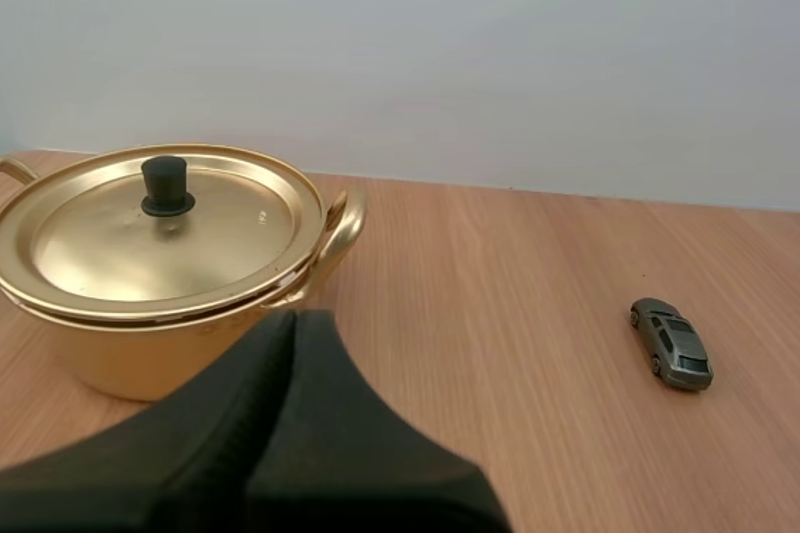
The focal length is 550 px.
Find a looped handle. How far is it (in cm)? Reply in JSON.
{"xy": [11, 167], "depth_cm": 30.6}
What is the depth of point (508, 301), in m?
0.362
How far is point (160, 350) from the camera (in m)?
0.241
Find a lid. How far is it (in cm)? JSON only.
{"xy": [168, 231], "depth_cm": 27.0}
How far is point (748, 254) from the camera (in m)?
0.430
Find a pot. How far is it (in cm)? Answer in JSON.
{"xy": [148, 253], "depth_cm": 25.8}
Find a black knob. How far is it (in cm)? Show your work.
Pixel: (168, 199)
Opposite edges: (167, 155), (167, 216)
Size in pixels = 216 - 155 = 61 px
Real size: about 3.1 cm
Distance from the camera = focal length * real size / size in pixels = 550 * 3.1 / 61 = 28.0 cm
